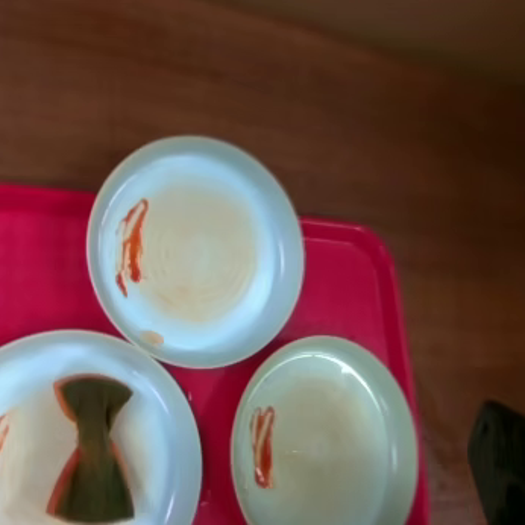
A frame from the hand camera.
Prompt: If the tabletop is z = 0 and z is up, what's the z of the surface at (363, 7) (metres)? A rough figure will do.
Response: 0.04

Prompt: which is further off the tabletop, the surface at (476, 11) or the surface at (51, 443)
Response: surface at (476, 11)

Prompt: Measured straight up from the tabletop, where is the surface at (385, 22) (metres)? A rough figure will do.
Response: 0.03

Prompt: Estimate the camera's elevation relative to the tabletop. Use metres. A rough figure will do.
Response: 0.38

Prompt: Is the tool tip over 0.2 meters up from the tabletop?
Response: Yep

